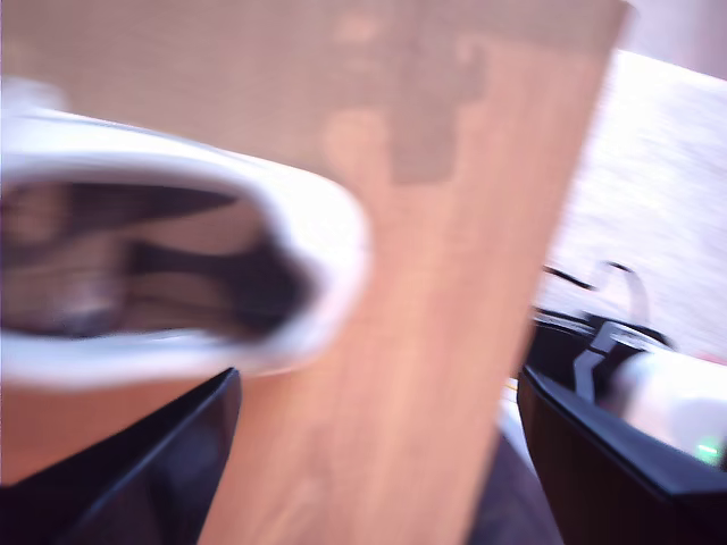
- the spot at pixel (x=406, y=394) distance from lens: 26.5 centimeters
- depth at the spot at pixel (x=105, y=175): 17.3 centimeters
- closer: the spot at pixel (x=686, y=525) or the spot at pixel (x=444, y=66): the spot at pixel (x=686, y=525)
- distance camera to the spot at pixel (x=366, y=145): 24.5 centimeters
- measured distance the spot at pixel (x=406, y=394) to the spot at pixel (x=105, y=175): 17.0 centimeters
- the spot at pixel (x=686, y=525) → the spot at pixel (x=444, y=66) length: 21.6 centimeters
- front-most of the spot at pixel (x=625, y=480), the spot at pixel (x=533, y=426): the spot at pixel (x=625, y=480)
